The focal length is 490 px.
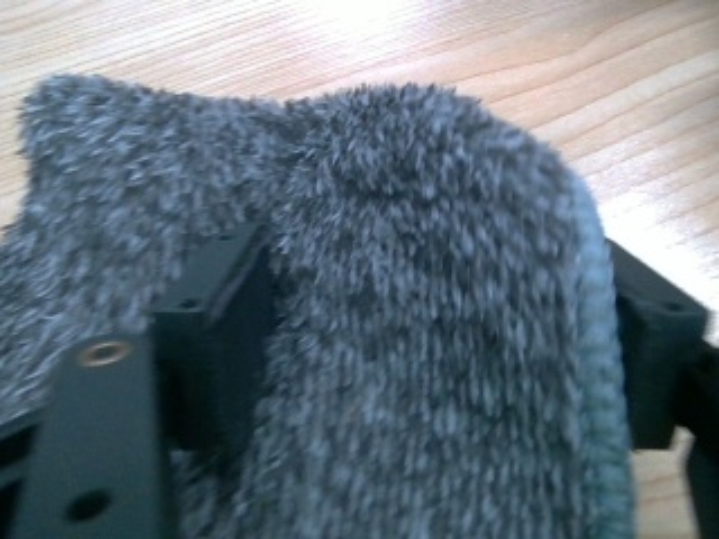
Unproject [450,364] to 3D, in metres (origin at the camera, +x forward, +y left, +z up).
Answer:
(0.079, -0.015, -0.016)

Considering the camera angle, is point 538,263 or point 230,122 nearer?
point 538,263

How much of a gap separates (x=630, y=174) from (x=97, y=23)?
0.592 ft

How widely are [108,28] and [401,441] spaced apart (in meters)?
0.17

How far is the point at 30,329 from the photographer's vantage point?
103 millimetres

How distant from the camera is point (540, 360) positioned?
0.07 meters

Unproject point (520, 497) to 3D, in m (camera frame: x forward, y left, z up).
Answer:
(0.068, -0.023, -0.032)

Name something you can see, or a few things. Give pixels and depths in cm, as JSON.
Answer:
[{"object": "grey knitted garment", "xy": [407, 279], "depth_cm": 8.9}]

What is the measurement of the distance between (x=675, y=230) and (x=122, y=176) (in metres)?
0.13

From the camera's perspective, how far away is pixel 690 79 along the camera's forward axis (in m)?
0.13

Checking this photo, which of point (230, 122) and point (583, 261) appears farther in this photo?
point (230, 122)

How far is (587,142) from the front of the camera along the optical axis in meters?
0.13

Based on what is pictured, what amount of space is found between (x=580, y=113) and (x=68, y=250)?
5.29 inches

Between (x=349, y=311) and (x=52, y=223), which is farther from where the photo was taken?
(x=52, y=223)

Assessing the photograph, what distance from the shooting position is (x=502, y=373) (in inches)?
2.90

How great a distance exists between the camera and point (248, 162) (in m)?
0.12

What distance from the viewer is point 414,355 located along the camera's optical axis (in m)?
0.08

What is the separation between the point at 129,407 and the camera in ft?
0.21
